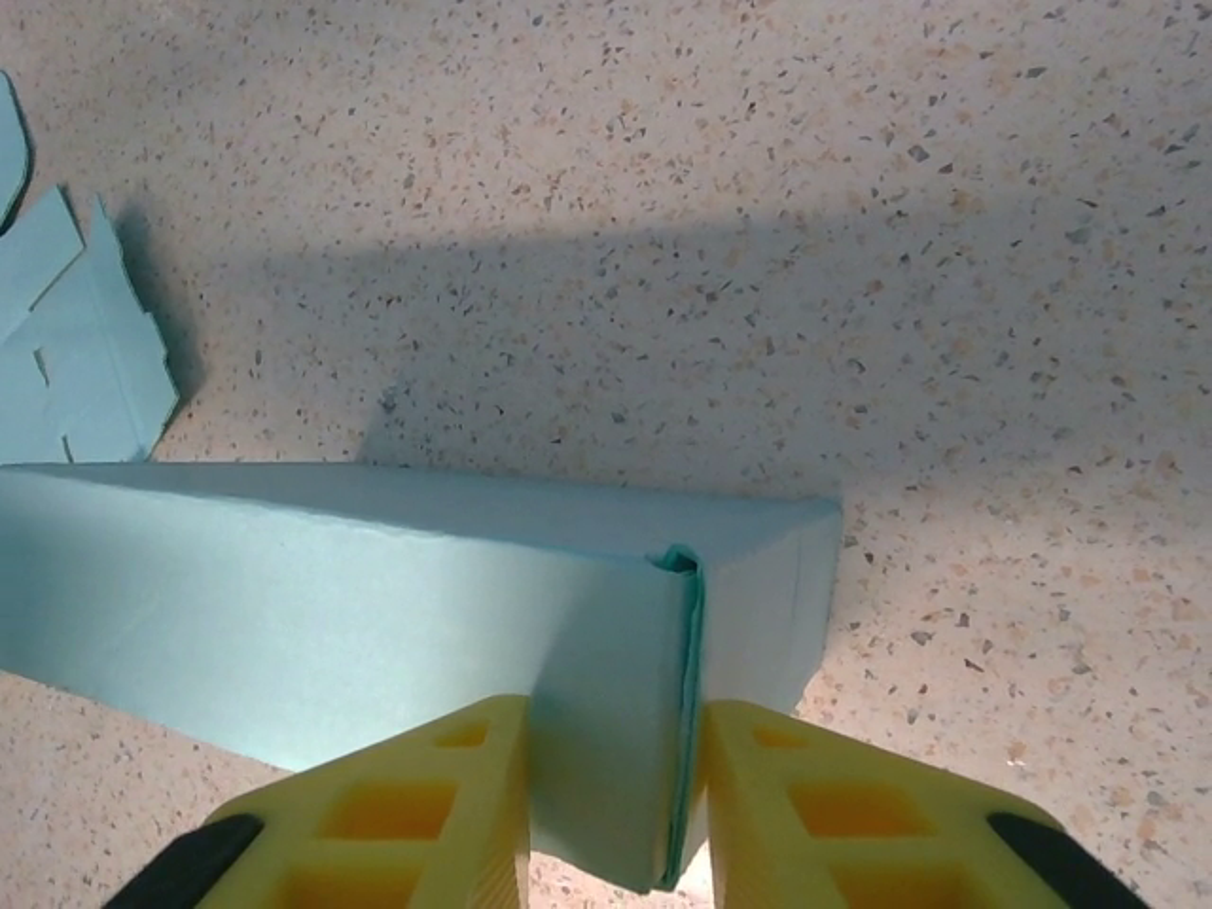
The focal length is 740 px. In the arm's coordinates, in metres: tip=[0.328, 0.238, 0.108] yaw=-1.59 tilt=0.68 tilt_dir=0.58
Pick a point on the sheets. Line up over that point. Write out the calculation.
Sheets: at (76, 362)
Where the gripper would land: (619, 737)
Error right in the picture ~ -0.294 m
Error up in the picture ~ 0.096 m
Picture right, in the arm's axes = (cos(yaw), sin(yaw)) = (cos(-1.59), sin(-1.59)) = (-0.019, -1.000)
Picture up, in the arm's axes = (-sin(yaw), cos(yaw)) = (1.000, -0.019)
Move = error right * picture right + error up * picture up = -0.294 * (-0.019, -1.000) + 0.096 * (1.000, -0.019) = (0.102, 0.292) m
Target = tip + move = (0.328, 0.238) + (0.102, 0.292) = (0.430, 0.530) m
Length of the move = sqrt(0.102**2 + 0.292**2) = 0.309 m
Already lined up (within 0.02 m)? 0.309 >= 0.02, so no
